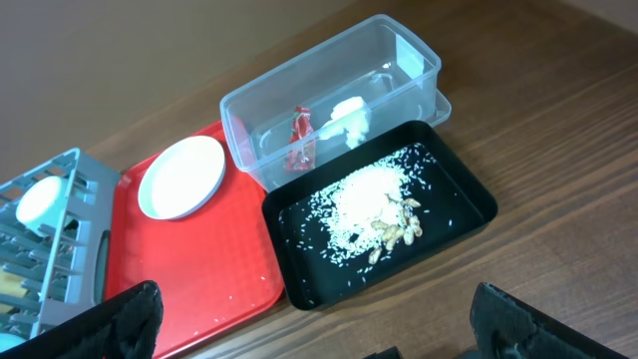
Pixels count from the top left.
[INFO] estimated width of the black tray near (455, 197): 182 mm.
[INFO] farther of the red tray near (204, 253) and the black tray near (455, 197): The red tray.
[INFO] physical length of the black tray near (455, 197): 270 mm.
